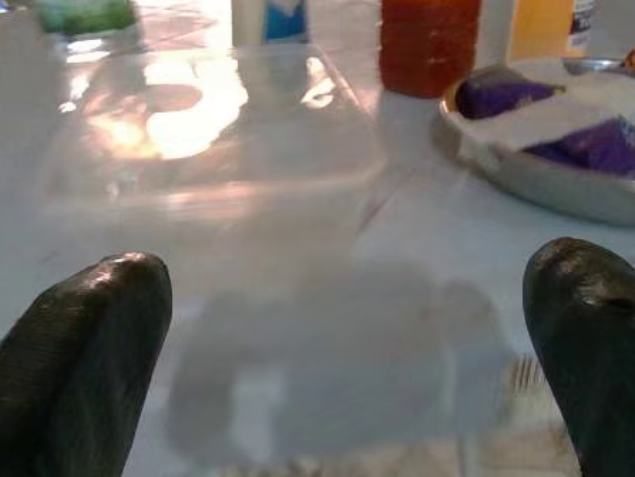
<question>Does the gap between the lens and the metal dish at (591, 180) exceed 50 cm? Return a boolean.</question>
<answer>false</answer>
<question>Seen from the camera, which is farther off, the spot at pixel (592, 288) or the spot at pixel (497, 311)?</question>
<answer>the spot at pixel (497, 311)</answer>
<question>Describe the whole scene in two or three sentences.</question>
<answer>Two dark gripper fingers reach in from the lower corners over a pale, shiny surface. A clear plastic object reflecting bright light lies ahead, with a reddish-brown container, a yellow-orange item and a metal dish holding purple things toward the right. The picture is somewhat blurry, with strong glare at the upper left.</answer>
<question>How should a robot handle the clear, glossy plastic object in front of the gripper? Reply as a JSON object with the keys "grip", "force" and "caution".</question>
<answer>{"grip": "pinch opposite sides", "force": "gentle", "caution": "glare and transparency make its edges hard to see, so approach slowly"}</answer>
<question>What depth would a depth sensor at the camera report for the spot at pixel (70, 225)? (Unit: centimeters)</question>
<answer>about 25.3 cm</answer>
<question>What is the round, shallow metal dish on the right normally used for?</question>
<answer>Holding or serving food or small items</answer>
